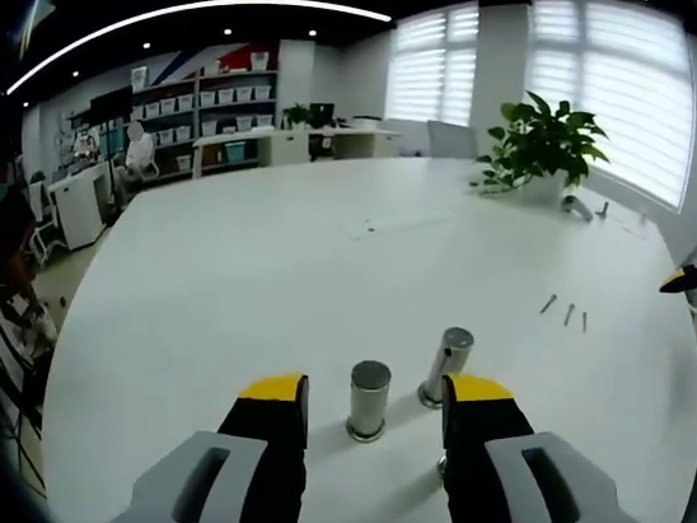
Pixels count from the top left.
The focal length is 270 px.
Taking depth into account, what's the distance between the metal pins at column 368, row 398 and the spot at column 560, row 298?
around 0.30 metres
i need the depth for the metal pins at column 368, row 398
around 0.12 metres
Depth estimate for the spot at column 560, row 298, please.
around 0.27 metres
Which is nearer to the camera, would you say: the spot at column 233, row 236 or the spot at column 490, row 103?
the spot at column 233, row 236
